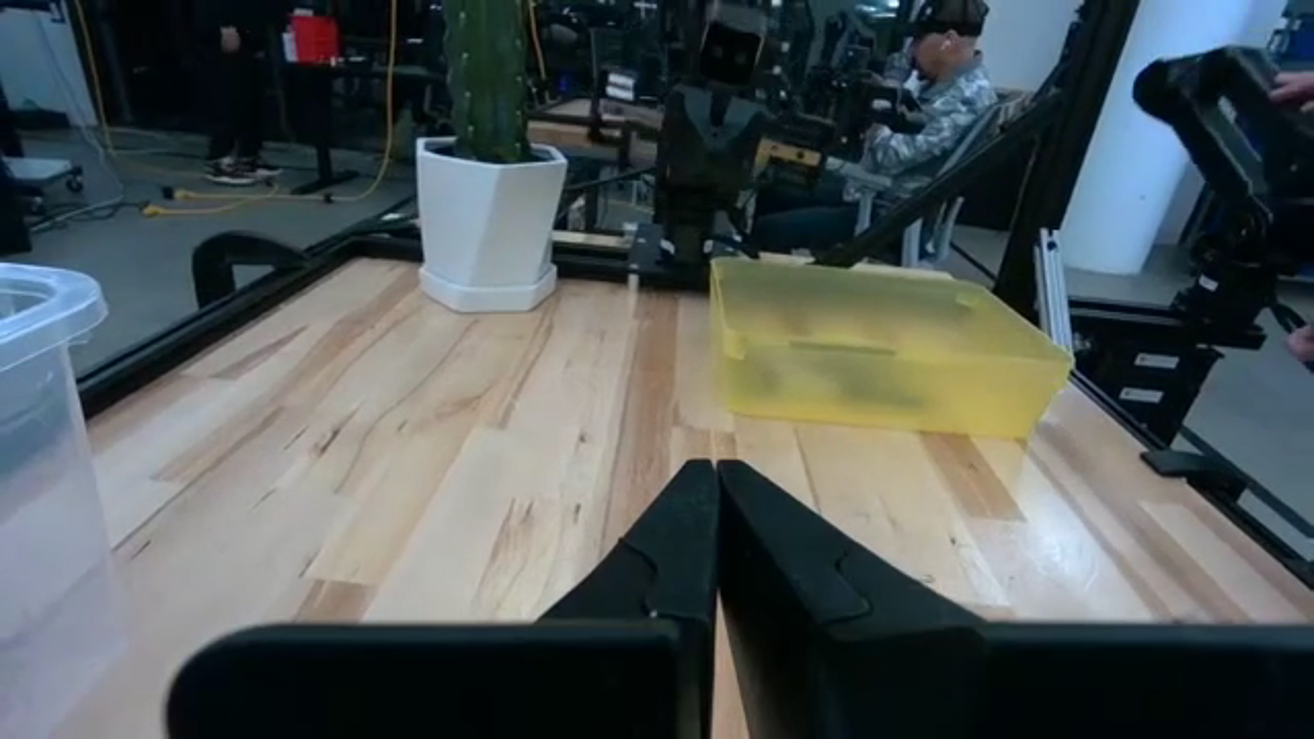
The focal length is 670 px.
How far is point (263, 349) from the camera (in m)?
0.52
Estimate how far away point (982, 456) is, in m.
0.47
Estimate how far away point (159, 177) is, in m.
4.04
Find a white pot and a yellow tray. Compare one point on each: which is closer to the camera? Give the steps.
White pot: at (485, 202), depth ~ 56.9 cm
Yellow tray: at (988, 370), depth ~ 47.3 cm
Depths: 47.3 < 56.9
Answer: yellow tray
